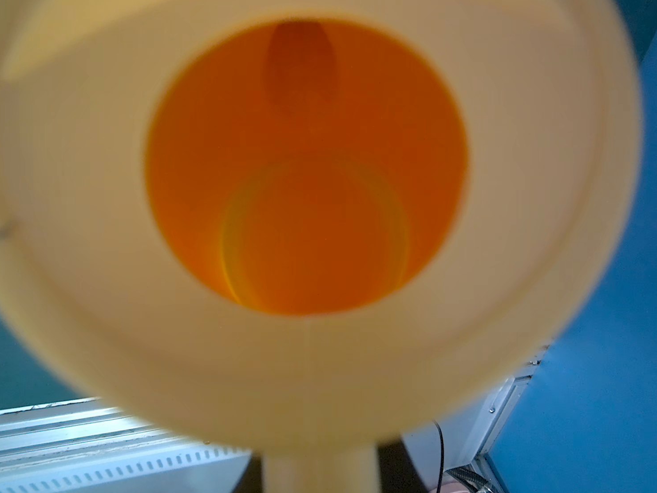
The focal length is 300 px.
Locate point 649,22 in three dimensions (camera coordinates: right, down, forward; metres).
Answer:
(0.243, -0.159, 0.234)

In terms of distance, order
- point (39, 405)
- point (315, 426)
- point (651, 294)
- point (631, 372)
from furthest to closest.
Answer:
1. point (631, 372)
2. point (651, 294)
3. point (39, 405)
4. point (315, 426)

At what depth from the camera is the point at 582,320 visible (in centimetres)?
38.5

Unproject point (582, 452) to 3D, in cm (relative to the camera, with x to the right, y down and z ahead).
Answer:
(33.3, 25.2, 41.7)

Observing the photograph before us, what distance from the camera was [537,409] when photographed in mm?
474

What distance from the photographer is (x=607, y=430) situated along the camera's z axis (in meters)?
0.383

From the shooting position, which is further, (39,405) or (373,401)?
(39,405)

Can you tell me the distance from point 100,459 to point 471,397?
0.460 metres

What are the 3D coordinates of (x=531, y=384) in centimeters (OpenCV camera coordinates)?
(30.6, 19.4, 47.3)

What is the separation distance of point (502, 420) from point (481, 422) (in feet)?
0.145

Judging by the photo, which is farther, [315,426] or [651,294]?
[651,294]

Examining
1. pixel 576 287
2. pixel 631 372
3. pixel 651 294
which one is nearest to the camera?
pixel 576 287

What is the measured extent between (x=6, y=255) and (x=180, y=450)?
1.332 ft

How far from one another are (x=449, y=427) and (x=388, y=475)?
1.734 feet

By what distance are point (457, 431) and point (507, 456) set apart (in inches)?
4.99

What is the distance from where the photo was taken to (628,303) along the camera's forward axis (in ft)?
1.107

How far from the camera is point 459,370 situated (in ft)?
0.210

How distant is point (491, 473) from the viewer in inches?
22.70

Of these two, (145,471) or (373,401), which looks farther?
(145,471)

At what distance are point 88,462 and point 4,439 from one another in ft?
0.284

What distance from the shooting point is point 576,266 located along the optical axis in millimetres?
86

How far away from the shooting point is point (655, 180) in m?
0.290

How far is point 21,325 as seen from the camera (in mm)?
65
